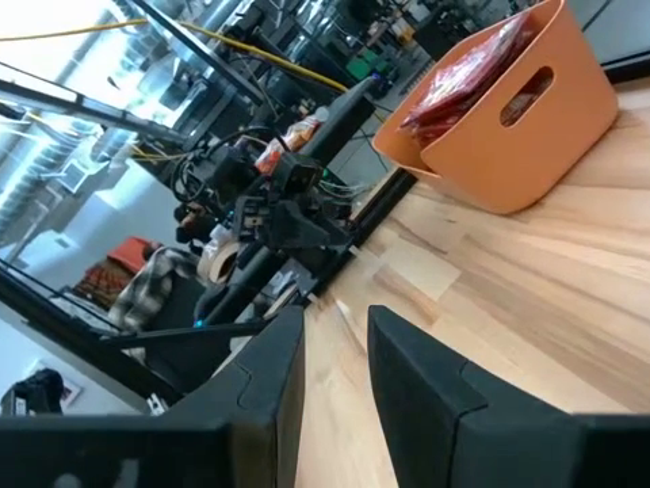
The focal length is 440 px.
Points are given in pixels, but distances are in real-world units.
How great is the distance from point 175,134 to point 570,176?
5.123 m

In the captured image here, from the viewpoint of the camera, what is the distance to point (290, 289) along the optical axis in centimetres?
90.1

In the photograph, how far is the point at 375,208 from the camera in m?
0.780

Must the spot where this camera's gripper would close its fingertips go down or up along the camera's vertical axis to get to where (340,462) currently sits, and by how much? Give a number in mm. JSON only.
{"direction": "down", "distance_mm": 180}

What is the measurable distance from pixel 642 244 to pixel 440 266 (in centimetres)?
21.2

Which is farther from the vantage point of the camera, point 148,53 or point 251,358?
point 148,53

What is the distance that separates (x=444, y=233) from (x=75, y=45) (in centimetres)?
490.2

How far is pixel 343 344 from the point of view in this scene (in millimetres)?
560

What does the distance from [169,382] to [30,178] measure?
187.41 inches

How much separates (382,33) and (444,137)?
5556 millimetres

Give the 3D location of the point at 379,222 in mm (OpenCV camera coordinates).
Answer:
(93, -36, 760)

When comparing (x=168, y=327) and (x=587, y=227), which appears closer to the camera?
(x=587, y=227)

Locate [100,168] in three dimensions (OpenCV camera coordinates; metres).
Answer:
(-2.611, -0.875, 4.937)

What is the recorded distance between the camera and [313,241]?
537 mm

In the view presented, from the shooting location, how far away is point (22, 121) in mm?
4088

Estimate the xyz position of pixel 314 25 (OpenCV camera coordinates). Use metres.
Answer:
(-0.126, -2.586, 5.183)

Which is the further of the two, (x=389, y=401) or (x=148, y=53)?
(x=148, y=53)

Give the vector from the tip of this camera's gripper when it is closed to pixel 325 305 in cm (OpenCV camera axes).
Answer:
(-0.4, 7.9, 59.1)

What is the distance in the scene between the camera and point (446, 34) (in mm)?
4877

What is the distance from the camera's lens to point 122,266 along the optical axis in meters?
5.002

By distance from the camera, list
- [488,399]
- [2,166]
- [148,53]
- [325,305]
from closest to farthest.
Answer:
[488,399]
[325,305]
[2,166]
[148,53]

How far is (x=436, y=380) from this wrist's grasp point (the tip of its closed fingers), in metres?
0.043

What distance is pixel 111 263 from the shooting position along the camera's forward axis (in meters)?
4.967

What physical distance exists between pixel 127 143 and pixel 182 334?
4971 millimetres

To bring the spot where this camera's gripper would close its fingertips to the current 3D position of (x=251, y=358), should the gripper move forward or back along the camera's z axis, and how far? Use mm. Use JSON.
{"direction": "back", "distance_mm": 35}

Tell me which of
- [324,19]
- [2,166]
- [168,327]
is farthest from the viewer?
[324,19]

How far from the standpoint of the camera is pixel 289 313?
3.87 inches
